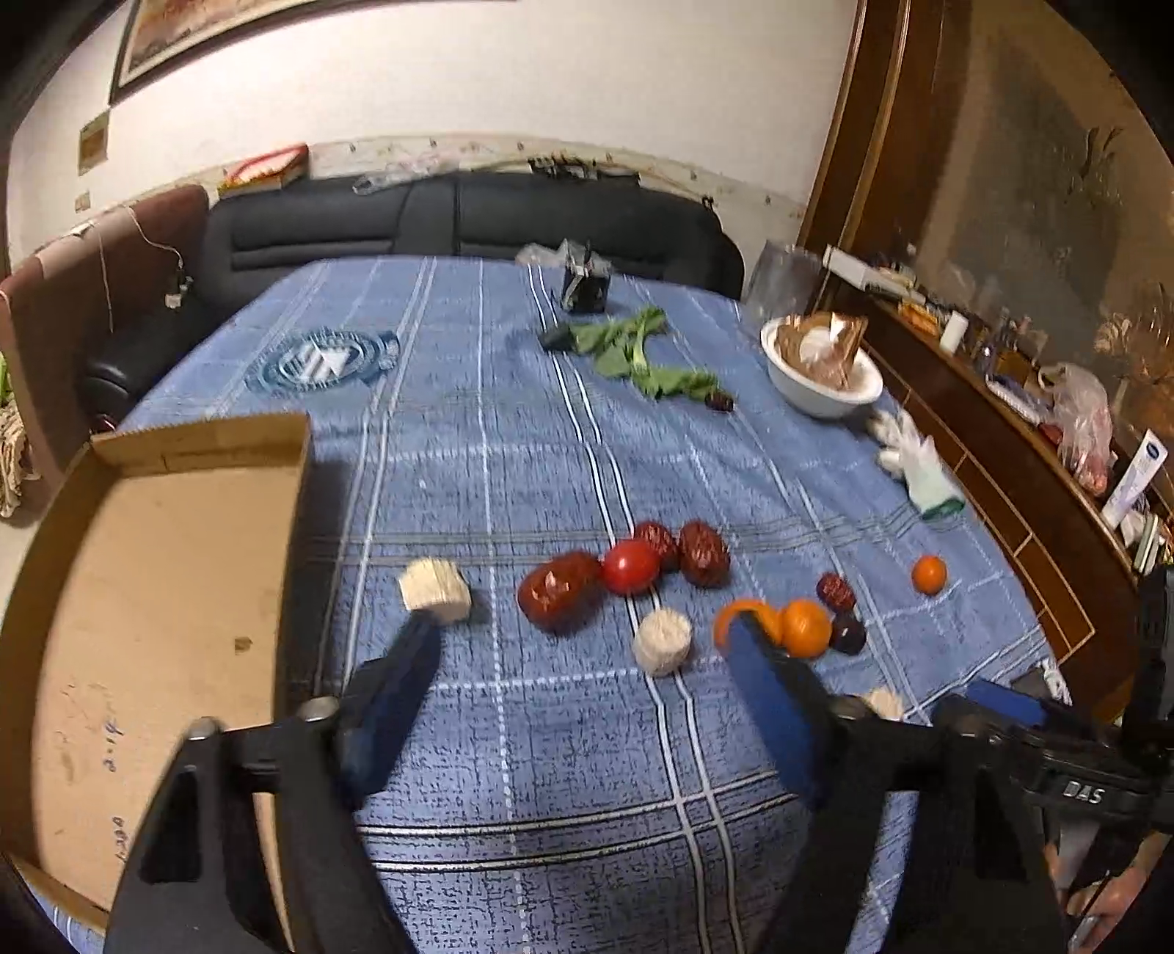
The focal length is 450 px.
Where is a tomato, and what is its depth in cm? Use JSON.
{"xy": [629, 564], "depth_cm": 22.6}
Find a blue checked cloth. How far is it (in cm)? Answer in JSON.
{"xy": [569, 800], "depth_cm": 15.4}
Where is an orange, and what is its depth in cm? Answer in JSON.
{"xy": [805, 624], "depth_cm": 21.3}
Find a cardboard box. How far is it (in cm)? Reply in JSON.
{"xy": [213, 511], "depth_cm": 21.1}
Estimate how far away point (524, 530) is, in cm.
25.9
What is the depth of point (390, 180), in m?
1.017
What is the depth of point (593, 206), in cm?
114.2
